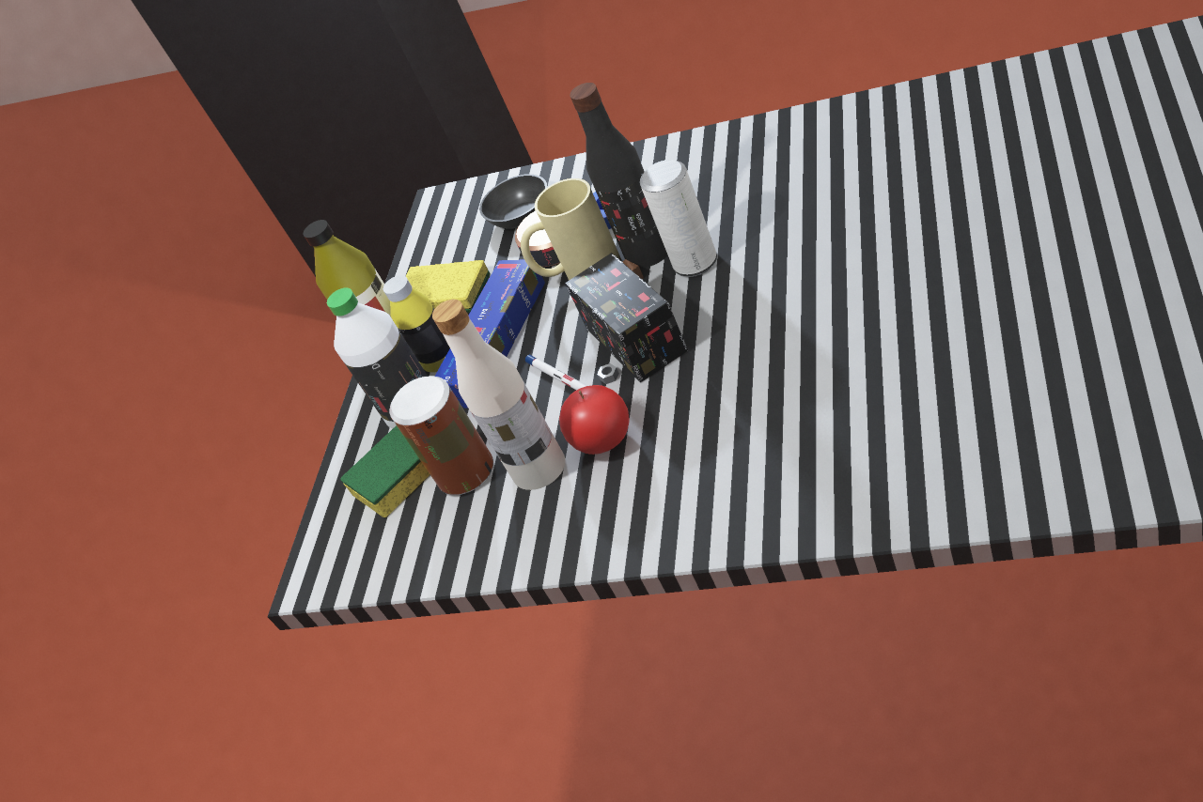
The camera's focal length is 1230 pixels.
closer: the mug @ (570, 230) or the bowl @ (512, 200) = mug
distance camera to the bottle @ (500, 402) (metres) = 1.18
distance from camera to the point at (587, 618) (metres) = 2.22
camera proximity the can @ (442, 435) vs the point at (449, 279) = can @ (442, 435)
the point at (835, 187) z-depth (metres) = 1.44
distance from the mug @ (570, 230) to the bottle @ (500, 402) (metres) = 0.30
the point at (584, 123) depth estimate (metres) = 1.34
